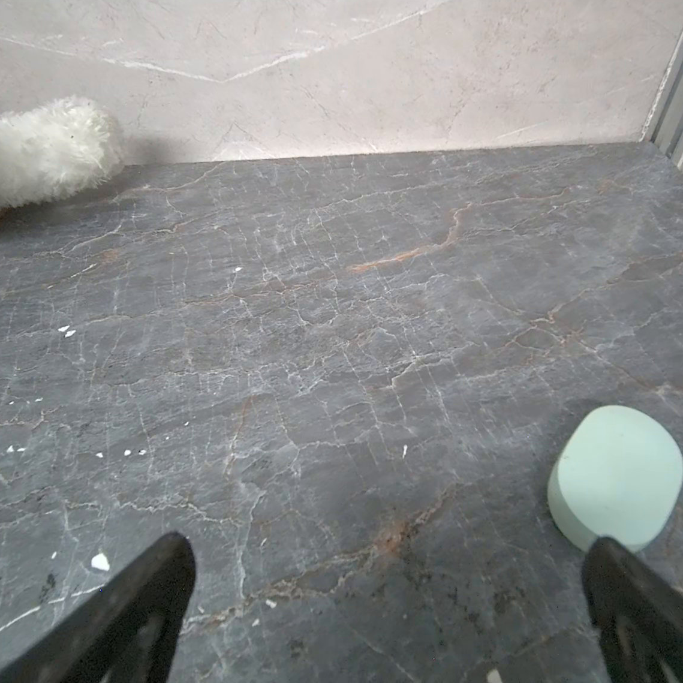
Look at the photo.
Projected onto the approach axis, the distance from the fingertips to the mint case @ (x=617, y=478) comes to 5.4 centimeters.
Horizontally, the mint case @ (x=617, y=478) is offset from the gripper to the right.
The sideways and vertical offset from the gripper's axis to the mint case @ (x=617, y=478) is 9.2 centimeters to the right and 3.5 centimeters down.
